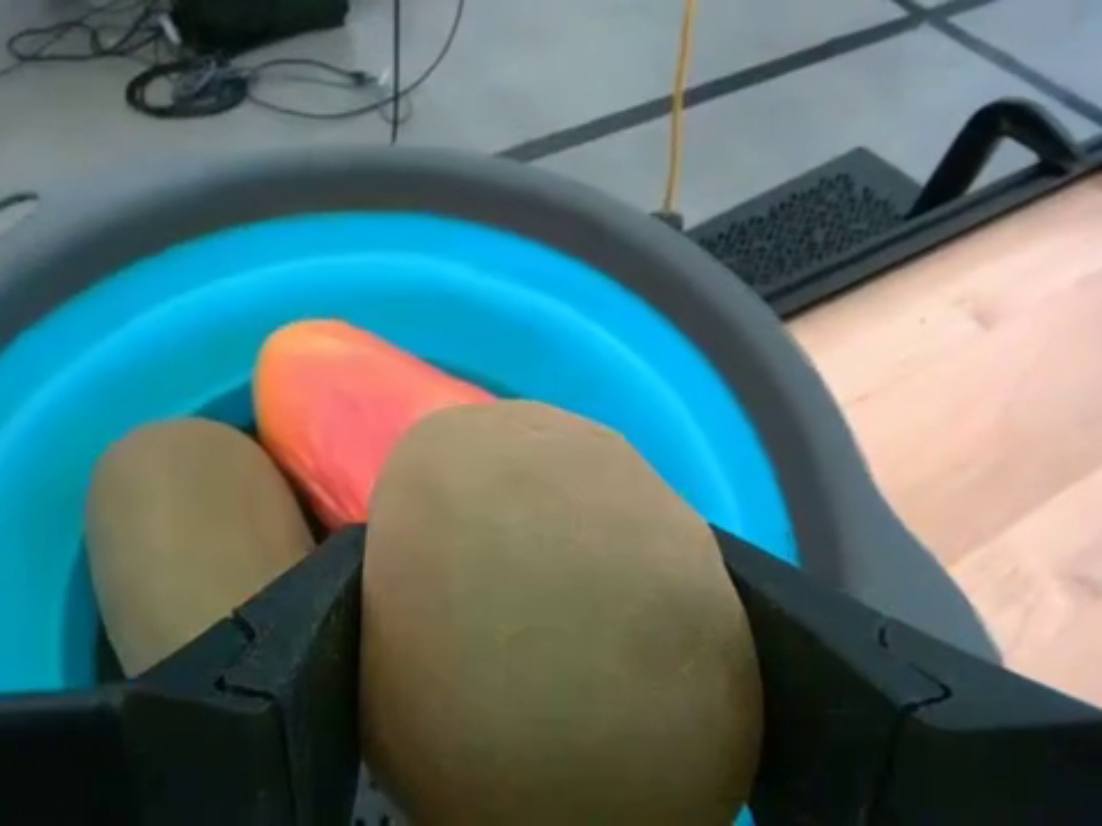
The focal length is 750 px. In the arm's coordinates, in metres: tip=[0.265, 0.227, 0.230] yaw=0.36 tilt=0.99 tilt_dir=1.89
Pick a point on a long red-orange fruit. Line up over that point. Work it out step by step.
Long red-orange fruit: at (345, 388)
Spot straight below the gripper: (533, 549)
Error right in the image ≈ -0.037 m
Error up in the image ≈ 0.061 m
Image right, in the arm's axes = (cos(yaw), sin(yaw)) = (cos(0.36), sin(0.36)) = (0.936, 0.352)
Image up, in the arm's axes = (-sin(yaw), cos(yaw)) = (-0.352, 0.936)
Move = error right × image right + error up × image up = -0.037 × (0.936, 0.352) + 0.061 × (-0.352, 0.936) = (-0.056, 0.044) m
New position = tip + move = (0.265, 0.227) + (-0.056, 0.044) = (0.209, 0.271) m
Length of the move = √((-0.056)² + 0.044²) = 0.071 m
Lined up before the move (within 0.02 m)? 0.071 ≥ 0.02, so no
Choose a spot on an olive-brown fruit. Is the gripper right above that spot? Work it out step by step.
Olive-brown fruit: at (563, 678)
Spot straight below the gripper: (533, 549)
Error right in the image ≈ -0.002 m
Error up in the image ≈ -0.028 m
Image right, in the arm's axes = (cos(yaw), sin(yaw)) = (cos(0.36), sin(0.36)) = (0.936, 0.352)
Image up, in the arm's axes = (-sin(yaw), cos(yaw)) = (-0.352, 0.936)
Move = error right × image right + error up × image up = -0.002 × (0.936, 0.352) + (-0.028) × (-0.352, 0.936) = (0.008, -0.027) m
New position = tip + move = (0.265, 0.227) + (0.008, -0.027) = (0.273, 0.200) m
Length of the move = √(0.008² + (-0.027)²) = 0.028 m
Lined up (within 0.02 m)? 0.028 ≥ 0.02, so no
